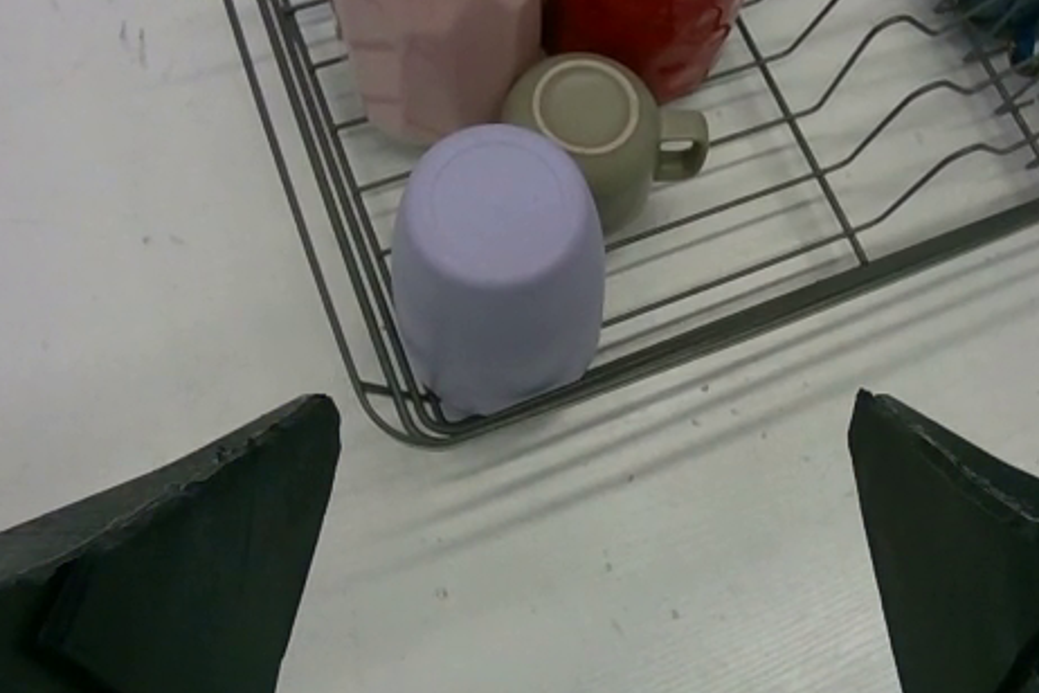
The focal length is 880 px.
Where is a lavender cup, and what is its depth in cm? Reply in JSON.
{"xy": [498, 253], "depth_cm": 24.5}
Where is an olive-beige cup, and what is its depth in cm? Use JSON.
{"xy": [588, 102], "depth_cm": 32.5}
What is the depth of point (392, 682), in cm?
32.8
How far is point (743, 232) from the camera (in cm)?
40.2
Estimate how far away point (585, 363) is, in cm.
31.5
